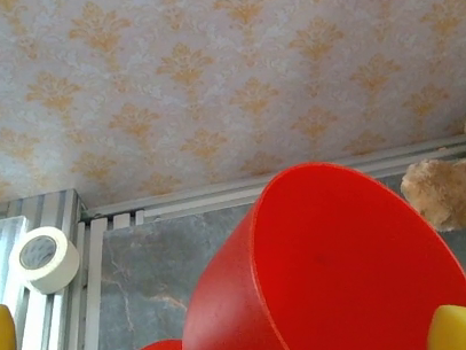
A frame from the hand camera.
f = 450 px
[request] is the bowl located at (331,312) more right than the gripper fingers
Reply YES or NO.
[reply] YES.
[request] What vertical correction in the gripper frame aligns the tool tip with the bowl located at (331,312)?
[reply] Down by 2.4 inches.
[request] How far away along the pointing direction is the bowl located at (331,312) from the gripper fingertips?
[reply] 2.5 inches.
